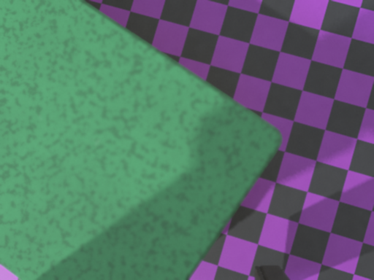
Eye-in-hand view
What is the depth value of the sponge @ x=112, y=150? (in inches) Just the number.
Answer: 2.8
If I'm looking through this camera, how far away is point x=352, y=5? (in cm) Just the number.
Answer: 10.8
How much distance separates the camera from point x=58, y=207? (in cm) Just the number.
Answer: 7.1
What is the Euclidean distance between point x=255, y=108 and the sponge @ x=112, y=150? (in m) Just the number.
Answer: 0.061
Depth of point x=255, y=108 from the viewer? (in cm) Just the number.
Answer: 10.8
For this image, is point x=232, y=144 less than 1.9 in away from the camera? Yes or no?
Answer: No.
